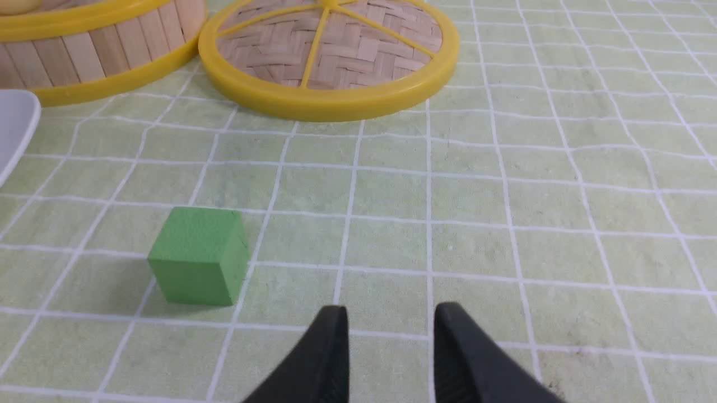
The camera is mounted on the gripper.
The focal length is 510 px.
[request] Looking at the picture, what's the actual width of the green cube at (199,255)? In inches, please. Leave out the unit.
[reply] 2.0
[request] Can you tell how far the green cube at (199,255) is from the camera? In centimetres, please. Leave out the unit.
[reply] 23.4
